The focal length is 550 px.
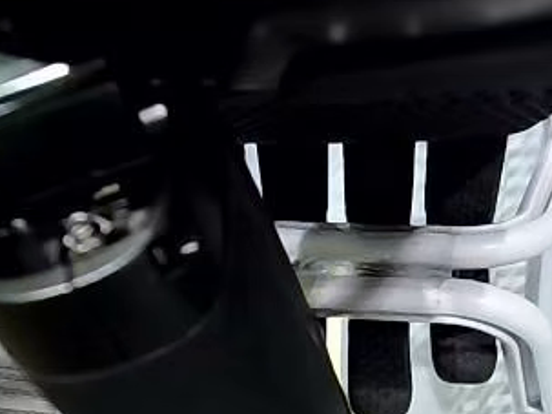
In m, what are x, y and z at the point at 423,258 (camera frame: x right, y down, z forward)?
(0.027, 0.009, 0.098)

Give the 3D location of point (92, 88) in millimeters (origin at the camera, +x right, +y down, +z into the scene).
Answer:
(-17, -10, 55)

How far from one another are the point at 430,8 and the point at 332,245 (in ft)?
0.186

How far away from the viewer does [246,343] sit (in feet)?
0.197

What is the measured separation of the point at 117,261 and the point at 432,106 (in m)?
0.041

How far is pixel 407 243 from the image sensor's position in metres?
0.099

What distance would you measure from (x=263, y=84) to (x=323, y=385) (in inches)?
1.53

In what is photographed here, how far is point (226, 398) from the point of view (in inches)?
2.39

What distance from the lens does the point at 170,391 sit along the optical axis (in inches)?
2.30

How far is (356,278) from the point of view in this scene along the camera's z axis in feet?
0.326

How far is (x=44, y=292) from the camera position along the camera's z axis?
0.052m

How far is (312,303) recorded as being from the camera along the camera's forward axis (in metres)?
0.097

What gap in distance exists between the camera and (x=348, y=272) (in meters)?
0.100

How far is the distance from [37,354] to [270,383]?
0.082 ft

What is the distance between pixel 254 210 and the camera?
6.3cm

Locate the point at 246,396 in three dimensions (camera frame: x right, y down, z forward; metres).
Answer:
(-0.004, 0.022, 0.062)

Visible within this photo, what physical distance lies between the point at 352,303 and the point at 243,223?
1.75 inches

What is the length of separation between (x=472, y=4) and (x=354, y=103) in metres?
0.019
